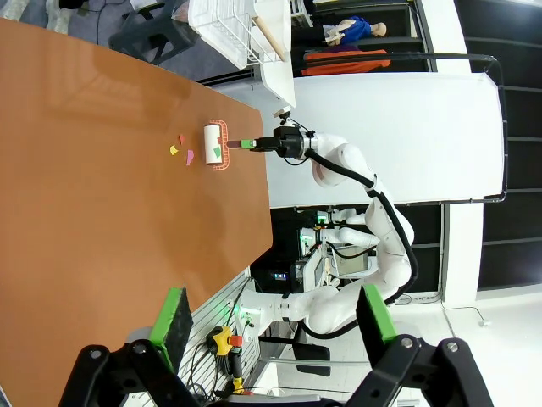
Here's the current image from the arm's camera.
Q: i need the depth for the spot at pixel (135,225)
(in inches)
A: 21.7
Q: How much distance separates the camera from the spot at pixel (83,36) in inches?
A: 46.1
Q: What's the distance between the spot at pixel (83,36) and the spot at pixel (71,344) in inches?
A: 58.5
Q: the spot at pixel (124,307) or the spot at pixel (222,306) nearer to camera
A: spot at pixel (124,307)
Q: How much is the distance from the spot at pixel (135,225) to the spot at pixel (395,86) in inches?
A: 65.9
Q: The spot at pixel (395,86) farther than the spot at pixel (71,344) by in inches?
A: 50.1
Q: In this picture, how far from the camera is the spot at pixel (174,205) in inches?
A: 26.4
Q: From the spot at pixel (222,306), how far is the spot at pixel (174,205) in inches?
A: 14.3
